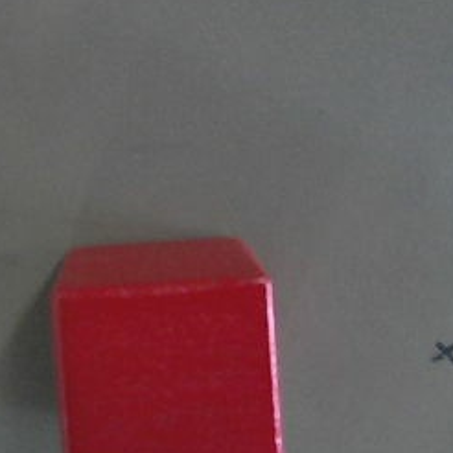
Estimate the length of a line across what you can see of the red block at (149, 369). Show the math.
Physical size ≈ 4.6 cm
Edges: (58, 375), (275, 361)
Size in pixels = √((275 − 58)² + (375 − 361)²) = 217 px
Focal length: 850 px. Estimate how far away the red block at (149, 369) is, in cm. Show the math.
Distance = focal length × physical size ÷ size in pixels = 850 × 4.6 ÷ 217 = 18.0 cm
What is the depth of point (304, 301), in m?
0.23
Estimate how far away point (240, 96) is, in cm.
22.7
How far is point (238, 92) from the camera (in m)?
0.23
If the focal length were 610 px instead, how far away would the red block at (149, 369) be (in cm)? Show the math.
Distance = focal length × physical size ÷ size in pixels = 610 × 4.6 ÷ 217 = 12.9 cm
